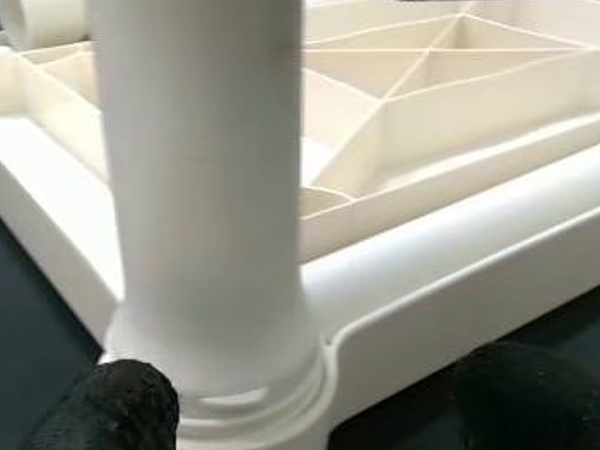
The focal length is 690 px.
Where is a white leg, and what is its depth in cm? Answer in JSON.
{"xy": [194, 0], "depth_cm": 11.3}
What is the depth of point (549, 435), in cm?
7.7
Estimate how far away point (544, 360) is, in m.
0.09
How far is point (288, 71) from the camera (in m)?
0.12
